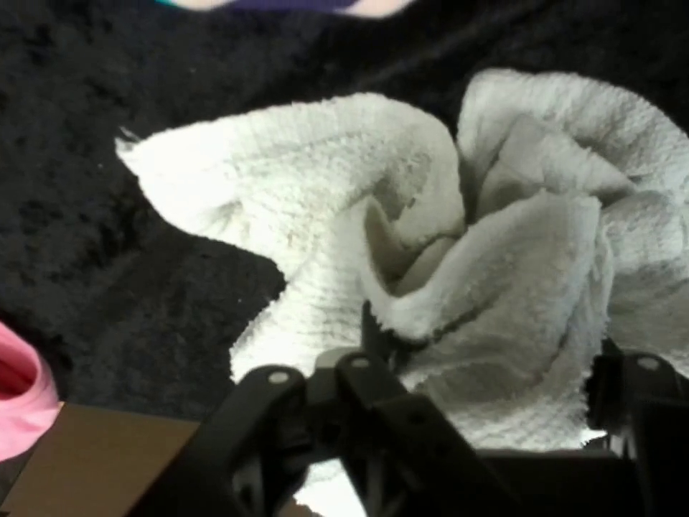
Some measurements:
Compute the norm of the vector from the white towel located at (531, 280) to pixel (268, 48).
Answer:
9.6 cm
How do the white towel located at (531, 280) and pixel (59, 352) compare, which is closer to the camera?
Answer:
the white towel located at (531, 280)
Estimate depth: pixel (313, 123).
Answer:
14.7 cm
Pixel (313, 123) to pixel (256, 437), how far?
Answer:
8.6 cm
